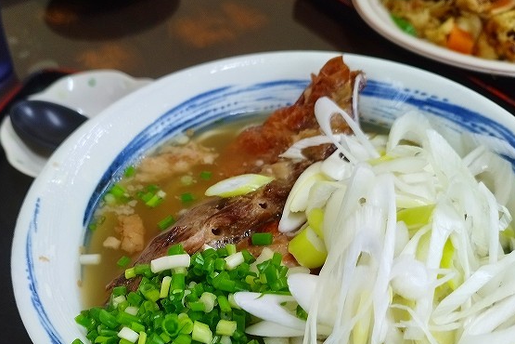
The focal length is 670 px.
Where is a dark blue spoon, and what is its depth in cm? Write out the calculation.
Position in the image: (44, 124)
Opposite edges: (10, 120), (80, 125)
Apparent span = √((80 - 10)² + (125 - 120)²) = 70 px
True span ≈ 3.7 cm
Distance = focal length × true span / apparent span = 670 × 3.7 / 70 = 35.4 cm
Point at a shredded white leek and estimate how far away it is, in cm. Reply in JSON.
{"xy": [410, 269], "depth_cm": 22.4}
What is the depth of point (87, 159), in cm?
30.9
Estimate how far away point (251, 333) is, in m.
0.245
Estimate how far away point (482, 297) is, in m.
0.230
